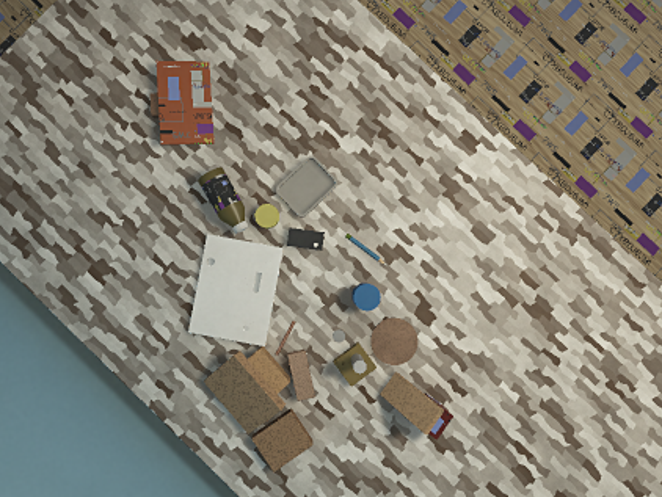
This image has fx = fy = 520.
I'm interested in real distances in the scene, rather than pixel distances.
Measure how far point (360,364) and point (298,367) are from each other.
132 millimeters
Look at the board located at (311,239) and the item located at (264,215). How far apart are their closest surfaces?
26 millimeters
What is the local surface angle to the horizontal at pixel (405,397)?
45°
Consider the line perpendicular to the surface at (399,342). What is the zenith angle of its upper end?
0°
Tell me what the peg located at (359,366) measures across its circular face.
24 millimeters
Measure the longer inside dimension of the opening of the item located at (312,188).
97 millimeters
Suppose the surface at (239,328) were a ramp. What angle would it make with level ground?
1°
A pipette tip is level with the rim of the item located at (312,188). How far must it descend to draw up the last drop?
11 millimeters
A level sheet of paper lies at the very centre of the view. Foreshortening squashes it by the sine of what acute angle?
87°
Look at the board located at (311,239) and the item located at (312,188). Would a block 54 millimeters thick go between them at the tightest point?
No
